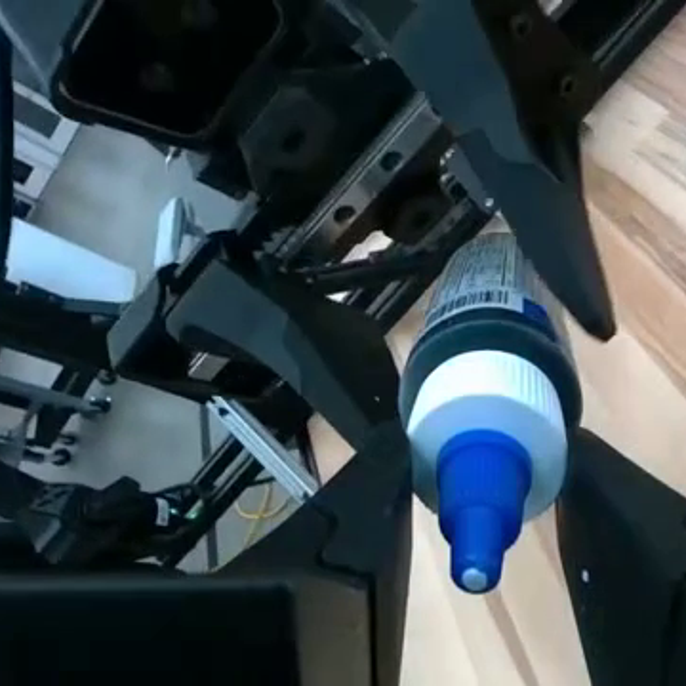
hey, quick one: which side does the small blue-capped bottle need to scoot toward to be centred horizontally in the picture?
left
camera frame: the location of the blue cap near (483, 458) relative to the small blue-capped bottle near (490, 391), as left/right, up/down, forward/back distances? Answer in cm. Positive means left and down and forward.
(0.2, 0.9, -0.6)
